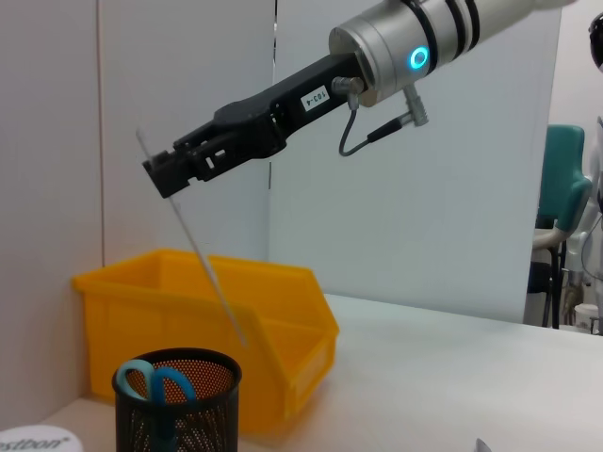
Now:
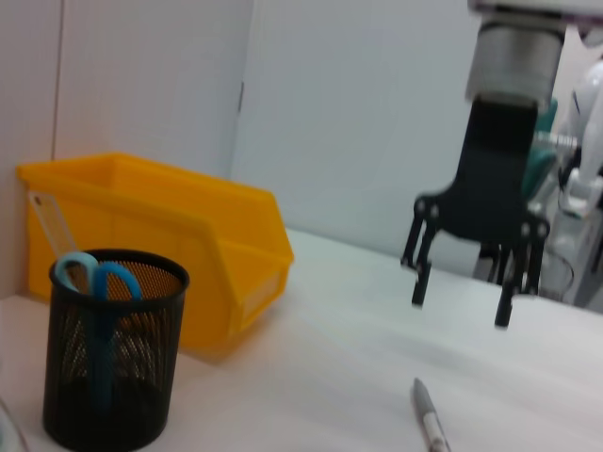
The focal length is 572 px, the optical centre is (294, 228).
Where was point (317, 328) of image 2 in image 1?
[371, 397]
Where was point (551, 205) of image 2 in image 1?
[595, 230]
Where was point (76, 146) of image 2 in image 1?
[124, 249]
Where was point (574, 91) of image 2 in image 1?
[599, 117]
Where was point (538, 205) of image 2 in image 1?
[582, 233]
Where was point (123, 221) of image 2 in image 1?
[173, 318]
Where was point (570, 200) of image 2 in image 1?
out of view
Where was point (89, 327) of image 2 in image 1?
[152, 431]
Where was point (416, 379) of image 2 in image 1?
[479, 441]
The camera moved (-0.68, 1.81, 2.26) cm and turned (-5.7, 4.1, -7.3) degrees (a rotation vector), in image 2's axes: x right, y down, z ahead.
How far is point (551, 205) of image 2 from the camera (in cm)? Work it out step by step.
Same point in image 1: (595, 230)
Lens distortion: small
Without the rotation = (595, 230) rotated by (5.7, -4.1, 7.3) degrees = (546, 209)
Disparity in x = 546 - 551 = -5 px, too small to triangulate
Depth by eye ≈ 205.9 cm
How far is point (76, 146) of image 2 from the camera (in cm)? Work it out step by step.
Same point in image 1: (124, 249)
Lens distortion: small
Without the rotation = (124, 249) rotated by (5.7, -4.1, 7.3) degrees = (80, 167)
Disparity in y = 167 - 146 = 21 px
Pixels from centre = 167 - 228 = -61 px
Depth = (focal length · move down - pixels from centre · move ahead) / disparity = (572 · 1.81 - (-61) · 2.26) / 21 = (1035.32 - (-137.86)) / 21 = 1173.18 / 21 = 55.9 cm
